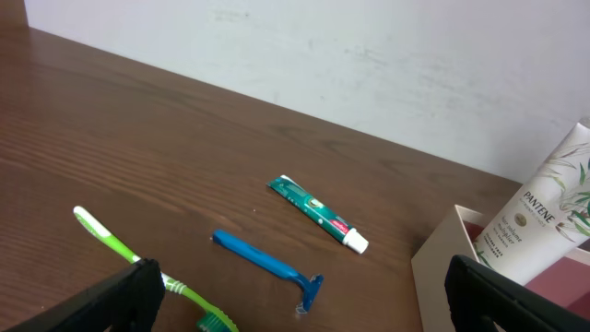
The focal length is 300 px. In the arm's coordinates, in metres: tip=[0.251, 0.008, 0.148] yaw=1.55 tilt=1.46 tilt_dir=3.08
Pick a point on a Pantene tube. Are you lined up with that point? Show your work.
Pantene tube: pixel (539, 227)
Going straight down, the gripper lands: below the picture
Error right in the picture ≈ 0.212 m
Error up in the picture ≈ 0.109 m
Picture right, in the arm's axes = (cos(yaw), sin(yaw)) = (cos(1.55), sin(1.55)) = (0.021, 1.000)
Picture up, in the arm's axes = (-sin(yaw), cos(yaw)) = (-1.000, 0.021)
Move = error right × picture right + error up × picture up = 0.212 × (0.021, 1.000) + 0.109 × (-1.000, 0.021) = (-0.105, 0.214) m
Target = tip + move = (0.251, 0.008) + (-0.105, 0.214) = (0.146, 0.222) m
Length of the move = √((-0.105)² + 0.214²) = 0.238 m
Lined up (within 0.02 m)? 0.238 ≥ 0.02, so no
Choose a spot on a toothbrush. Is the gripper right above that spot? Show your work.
Toothbrush: pixel (214, 318)
Going straight down, the gripper lands: below the picture
Error right in the picture ≈ -0.016 m
Error up in the picture ≈ 0.066 m
Picture right, in the arm's axes = (cos(yaw), sin(yaw)) = (cos(1.55), sin(1.55)) = (0.021, 1.000)
Picture up, in the arm's axes = (-sin(yaw), cos(yaw)) = (-1.000, 0.021)
Move = error right × picture right + error up × picture up = -0.016 × (0.021, 1.000) + 0.066 × (-1.000, 0.021) = (-0.066, -0.015) m
Target = tip + move = (0.251, 0.008) + (-0.066, -0.015) = (0.185, -0.007) m
Length of the move = √((-0.066)² + (-0.015)²) = 0.068 m
Lined up (within 0.02 m)? 0.068 ≥ 0.02, so no
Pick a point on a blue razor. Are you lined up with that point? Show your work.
Blue razor: pixel (224, 239)
Going straight down, the gripper lands: below the picture
Error right in the picture ≈ -0.025 m
Error up in the picture ≈ 0.145 m
Picture right, in the arm's axes = (cos(yaw), sin(yaw)) = (cos(1.55), sin(1.55)) = (0.021, 1.000)
Picture up, in the arm's axes = (-sin(yaw), cos(yaw)) = (-1.000, 0.021)
Move = error right × picture right + error up × picture up = -0.025 × (0.021, 1.000) + 0.145 × (-1.000, 0.021) = (-0.146, -0.022) m
Target = tip + move = (0.251, 0.008) + (-0.146, -0.022) = (0.105, -0.014) m
Length of the move = √((-0.146)² + (-0.022)²) = 0.148 m
Lined up (within 0.02 m)? 0.148 ≥ 0.02, so no
